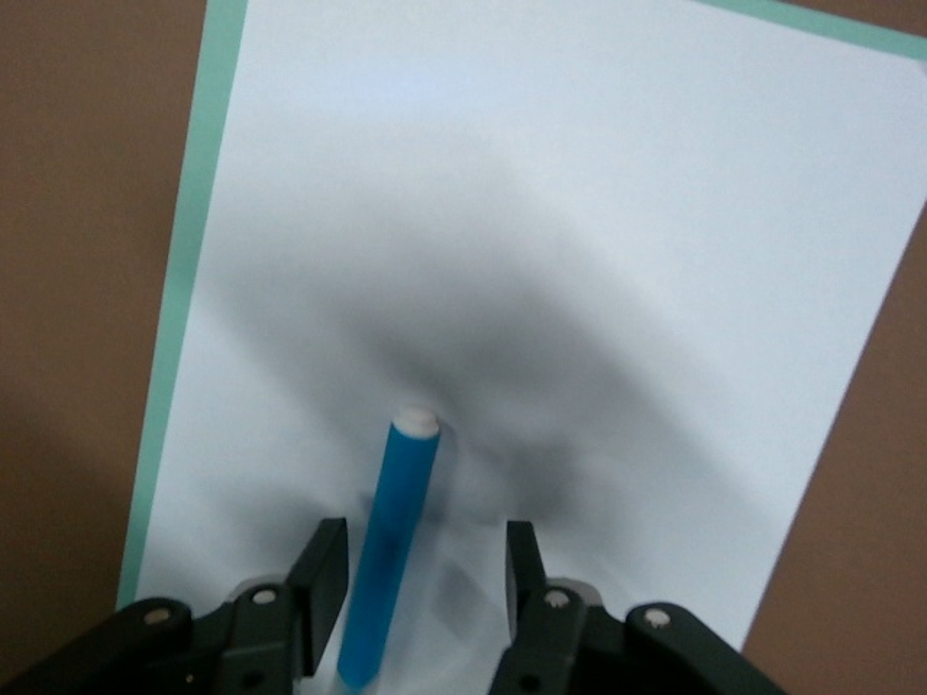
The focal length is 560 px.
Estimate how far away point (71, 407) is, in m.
0.194
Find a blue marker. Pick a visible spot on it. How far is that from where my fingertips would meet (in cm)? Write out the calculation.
Where the fingertips would meet: pixel (430, 554), depth ≈ 16.4 cm
Blue marker: pixel (413, 437), depth ≈ 17.3 cm
Ahead = object depth − fingertip depth = 17.3 − 16.4 = 0.9 cm
Right of the fingertips ≈ -0.6 cm
Down from the fingertips ≈ -3.3 cm
Distance = √(ahead² + right² + down²) = √(0.9² + (-0.6)² + (-3.3)²) = 3.5 cm
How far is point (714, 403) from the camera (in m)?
0.179
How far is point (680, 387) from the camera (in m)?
0.179
